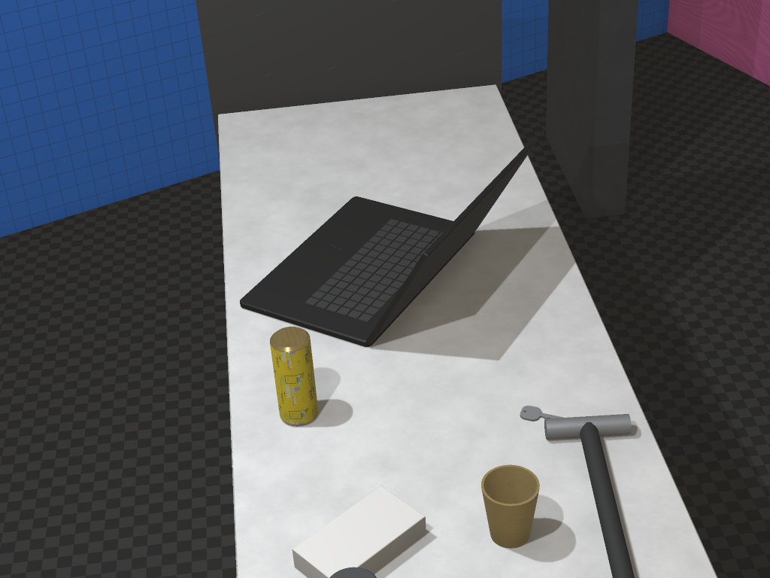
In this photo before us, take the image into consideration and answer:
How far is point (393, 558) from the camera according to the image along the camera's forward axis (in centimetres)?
152.1

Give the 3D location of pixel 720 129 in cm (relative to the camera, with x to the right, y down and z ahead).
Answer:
(111.0, -52.8, 421.7)

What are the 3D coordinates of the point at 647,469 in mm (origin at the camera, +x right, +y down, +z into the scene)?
(333, 229, 1623)

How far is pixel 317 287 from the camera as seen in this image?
1971 millimetres

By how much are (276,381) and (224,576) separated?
1.169 m

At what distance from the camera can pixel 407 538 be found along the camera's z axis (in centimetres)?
152.5

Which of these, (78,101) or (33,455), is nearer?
(33,455)

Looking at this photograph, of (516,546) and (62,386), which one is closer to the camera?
(516,546)

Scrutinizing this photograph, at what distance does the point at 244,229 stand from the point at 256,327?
0.279 m

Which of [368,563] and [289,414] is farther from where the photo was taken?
[289,414]

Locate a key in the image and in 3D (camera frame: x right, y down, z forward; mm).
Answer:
[535,414], at (202, 168, 1716)

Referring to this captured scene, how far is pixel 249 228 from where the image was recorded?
2.145m

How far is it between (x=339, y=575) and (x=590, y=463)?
0.431 m

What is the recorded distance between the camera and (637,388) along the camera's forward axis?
3166 millimetres

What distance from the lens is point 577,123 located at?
377.3 cm

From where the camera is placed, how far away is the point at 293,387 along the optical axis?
1.686 meters

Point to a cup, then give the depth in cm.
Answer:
[510,491], 154.1 cm

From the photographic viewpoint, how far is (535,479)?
1505 millimetres

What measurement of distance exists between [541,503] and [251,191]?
2.955 ft
